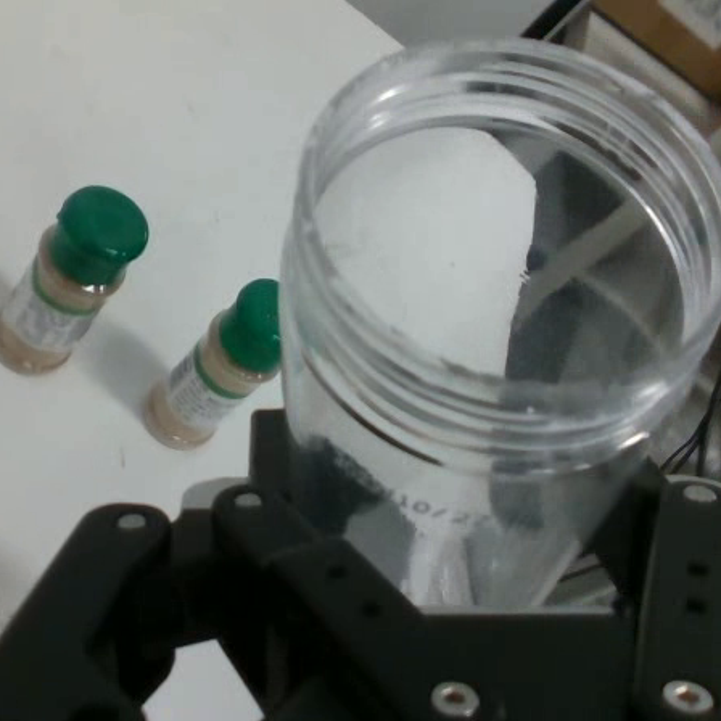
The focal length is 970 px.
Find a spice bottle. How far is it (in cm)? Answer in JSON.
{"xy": [100, 234], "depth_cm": 38.2}
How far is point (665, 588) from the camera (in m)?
0.117
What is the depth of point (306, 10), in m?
0.718
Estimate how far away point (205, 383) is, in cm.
43.4
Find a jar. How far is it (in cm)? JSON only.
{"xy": [469, 456], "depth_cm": 14.3}
